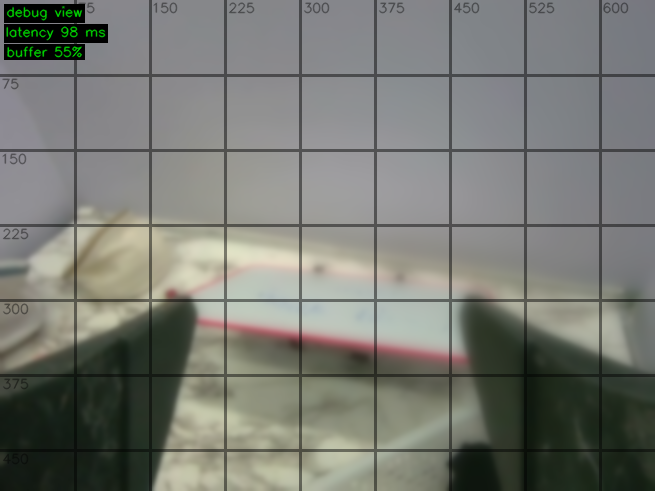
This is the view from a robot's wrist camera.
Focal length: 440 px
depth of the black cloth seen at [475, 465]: 452 millimetres.
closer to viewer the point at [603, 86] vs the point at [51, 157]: The point at [603, 86].
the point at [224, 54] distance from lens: 704 millimetres.
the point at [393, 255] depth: 849 millimetres.
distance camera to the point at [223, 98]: 755 millimetres.
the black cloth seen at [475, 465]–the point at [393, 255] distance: 450 millimetres.
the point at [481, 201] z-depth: 732 millimetres.
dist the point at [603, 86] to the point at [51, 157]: 1044 millimetres.
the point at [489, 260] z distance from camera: 800 millimetres.
